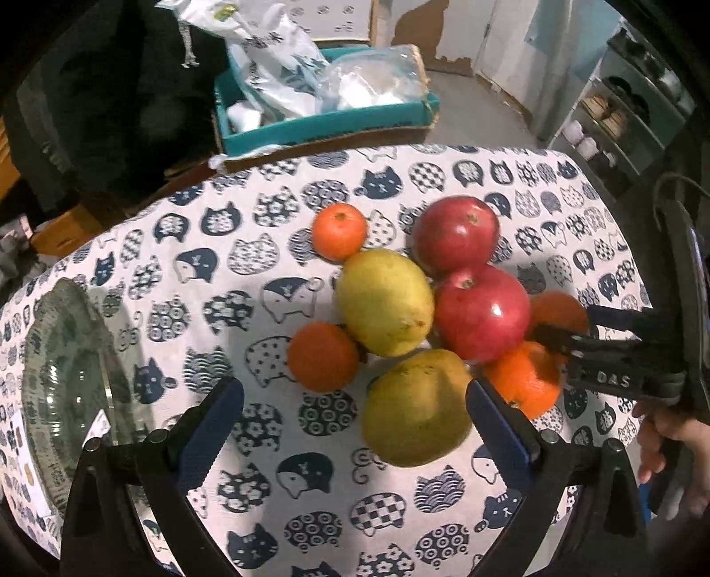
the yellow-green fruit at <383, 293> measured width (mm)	57
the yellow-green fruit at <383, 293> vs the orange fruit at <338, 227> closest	yellow-green fruit
